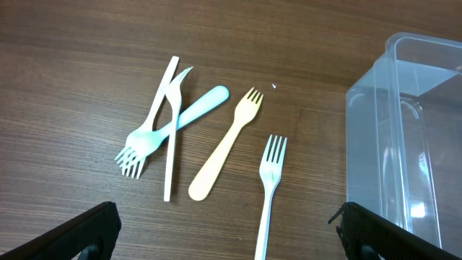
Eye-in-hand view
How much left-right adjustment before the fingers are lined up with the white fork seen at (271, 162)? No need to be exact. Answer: 5 centimetres right to line up with the white fork seen at (271, 162).
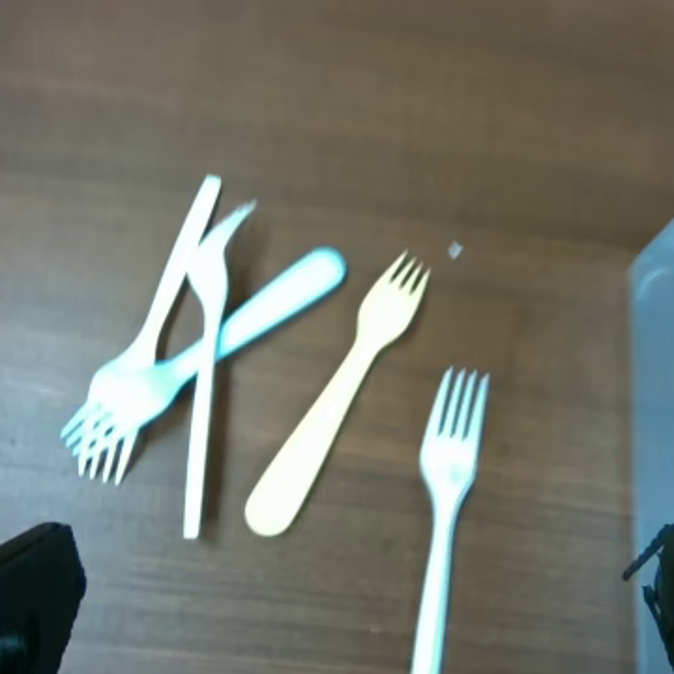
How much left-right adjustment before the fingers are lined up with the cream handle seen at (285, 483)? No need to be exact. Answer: 4 centimetres left to line up with the cream handle seen at (285, 483).
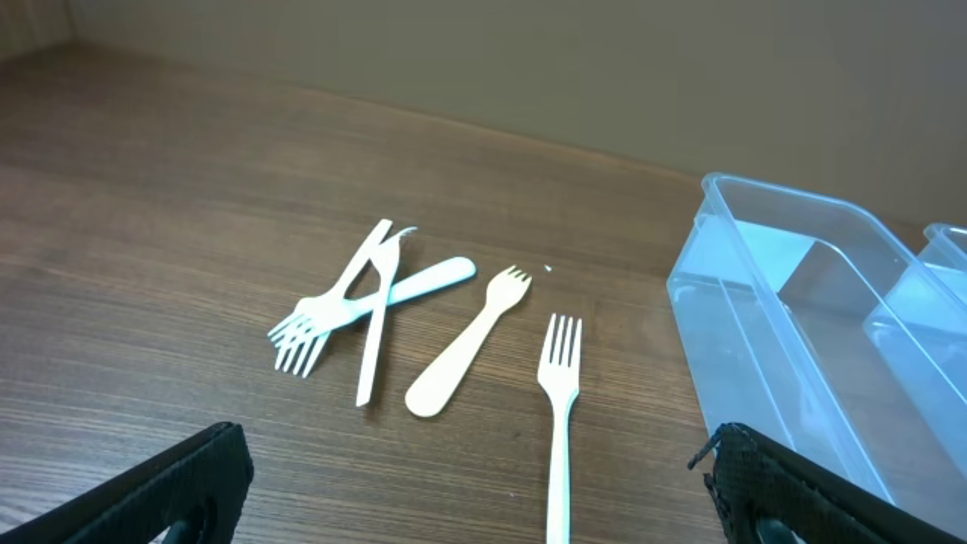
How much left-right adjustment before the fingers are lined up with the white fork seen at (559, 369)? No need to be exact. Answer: 5 centimetres right to line up with the white fork seen at (559, 369).
